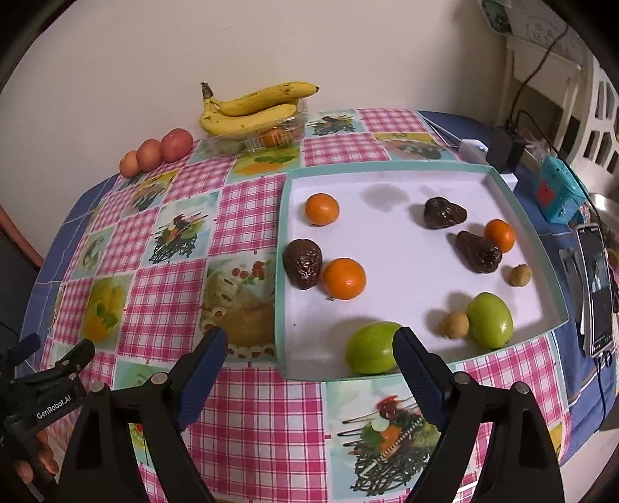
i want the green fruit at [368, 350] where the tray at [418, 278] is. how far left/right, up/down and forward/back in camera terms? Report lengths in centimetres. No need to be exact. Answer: right: 6 cm; up: 5 cm; forward: 5 cm
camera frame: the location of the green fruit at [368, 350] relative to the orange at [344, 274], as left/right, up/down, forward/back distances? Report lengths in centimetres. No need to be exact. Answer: right: 1 cm; down: 5 cm; back: 3 cm
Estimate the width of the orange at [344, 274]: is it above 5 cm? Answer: no
